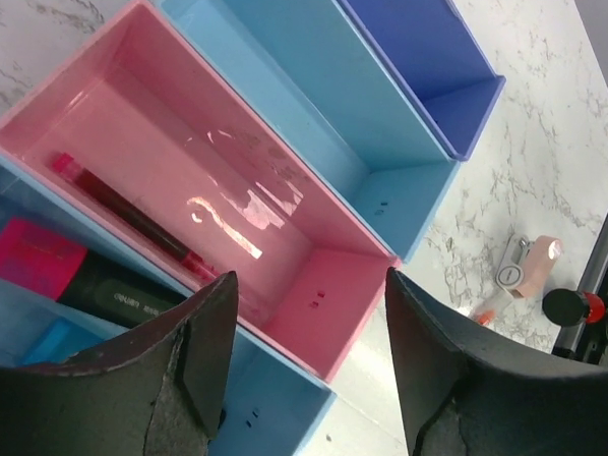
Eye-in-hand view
viewer distance to the surface at (294,101) = 25.9 centimeters
can see the pink bin = true
the surface at (1,325) / the surface at (492,179) distance = 38.8 centimeters
